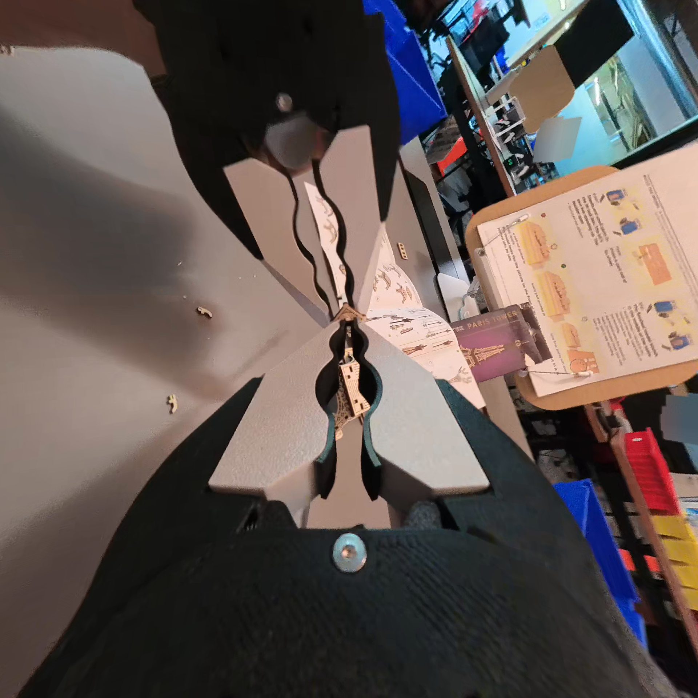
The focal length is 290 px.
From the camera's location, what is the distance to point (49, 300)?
0.169 m

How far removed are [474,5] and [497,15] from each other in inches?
27.27

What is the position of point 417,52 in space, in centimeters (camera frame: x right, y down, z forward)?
(14.7, -63.8, 63.0)

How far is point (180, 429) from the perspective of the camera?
0.643ft

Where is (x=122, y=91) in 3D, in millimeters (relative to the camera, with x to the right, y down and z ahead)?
(-184, -209, 238)

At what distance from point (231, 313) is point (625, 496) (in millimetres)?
1946

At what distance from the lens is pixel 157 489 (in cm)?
6.3

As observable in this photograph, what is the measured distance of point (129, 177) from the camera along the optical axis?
22.1 cm

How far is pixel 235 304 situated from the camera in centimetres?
25.3

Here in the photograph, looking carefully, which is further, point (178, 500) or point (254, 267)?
point (254, 267)

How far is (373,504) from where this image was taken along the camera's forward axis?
11.44 inches

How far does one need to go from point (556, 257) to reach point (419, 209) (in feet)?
0.940

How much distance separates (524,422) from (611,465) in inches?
19.85

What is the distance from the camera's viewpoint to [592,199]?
440 millimetres

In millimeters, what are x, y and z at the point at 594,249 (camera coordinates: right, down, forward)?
(365, -149, 436)

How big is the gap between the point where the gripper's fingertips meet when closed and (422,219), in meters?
0.556

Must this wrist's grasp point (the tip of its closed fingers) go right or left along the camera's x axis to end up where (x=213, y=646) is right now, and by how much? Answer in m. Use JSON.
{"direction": "left", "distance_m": 0.019}

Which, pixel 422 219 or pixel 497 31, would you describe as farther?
pixel 497 31

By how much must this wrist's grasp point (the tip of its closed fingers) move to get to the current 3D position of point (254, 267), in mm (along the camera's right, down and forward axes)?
(-90, -63, 126)

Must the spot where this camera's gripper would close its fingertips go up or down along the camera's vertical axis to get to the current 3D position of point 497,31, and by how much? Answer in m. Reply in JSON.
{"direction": "up", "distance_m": 3.563}

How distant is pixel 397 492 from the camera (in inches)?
2.75

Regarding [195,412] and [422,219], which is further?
[422,219]

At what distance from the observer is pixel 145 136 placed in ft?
0.788

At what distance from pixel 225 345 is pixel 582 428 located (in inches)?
77.39

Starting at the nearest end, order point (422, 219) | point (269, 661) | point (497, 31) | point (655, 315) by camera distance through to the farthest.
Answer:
point (269, 661) < point (655, 315) < point (422, 219) < point (497, 31)

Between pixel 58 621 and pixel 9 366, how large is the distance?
0.126 metres

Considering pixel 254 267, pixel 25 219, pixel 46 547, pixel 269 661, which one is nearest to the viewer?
pixel 269 661
